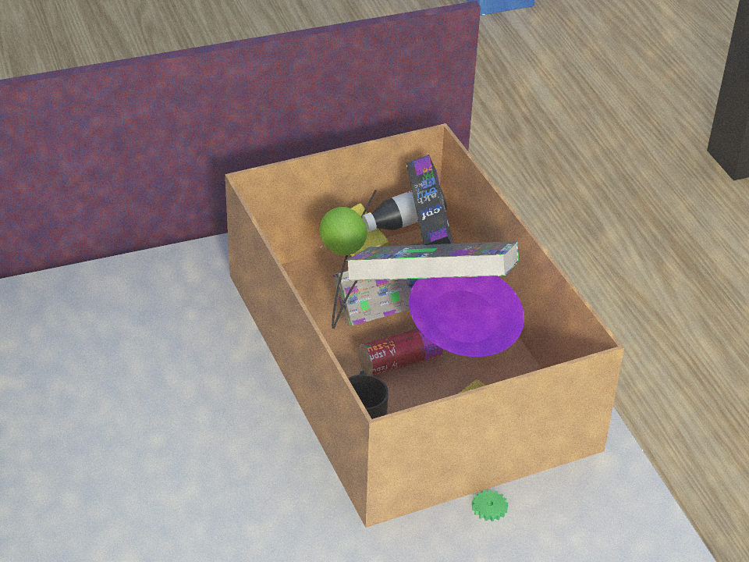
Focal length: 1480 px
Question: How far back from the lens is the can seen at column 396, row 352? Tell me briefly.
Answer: The distance from the camera to the can seen at column 396, row 352 is 2.37 m.

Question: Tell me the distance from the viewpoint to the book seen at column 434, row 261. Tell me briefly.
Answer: The book seen at column 434, row 261 is at a depth of 2.19 m.

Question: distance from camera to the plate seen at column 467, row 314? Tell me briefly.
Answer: The camera sees the plate seen at column 467, row 314 at a depth of 2.31 m.

